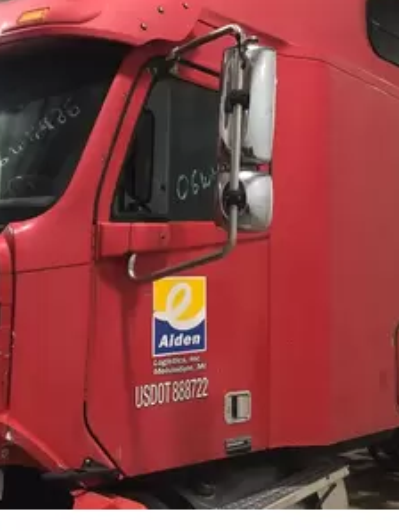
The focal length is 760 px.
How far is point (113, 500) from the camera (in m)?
2.168
